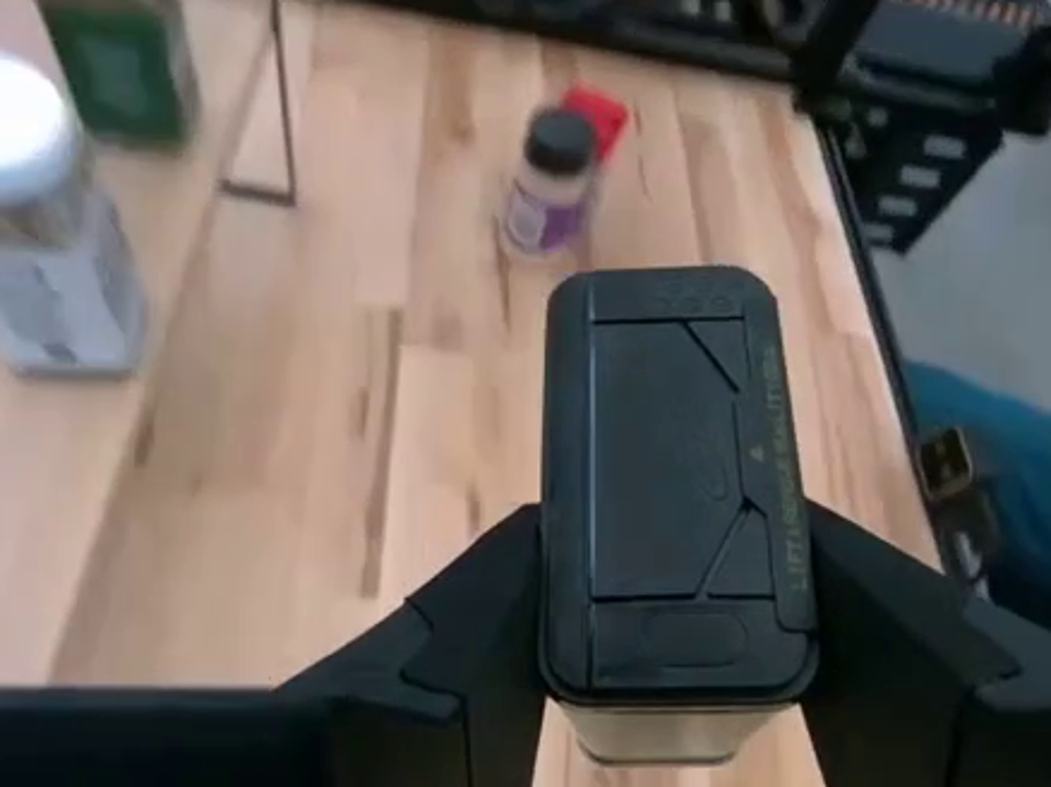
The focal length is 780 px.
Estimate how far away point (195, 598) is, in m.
0.394
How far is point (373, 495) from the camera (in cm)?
44.6
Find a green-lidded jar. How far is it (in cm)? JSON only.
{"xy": [109, 3], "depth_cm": 28.6}
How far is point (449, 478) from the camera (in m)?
0.465
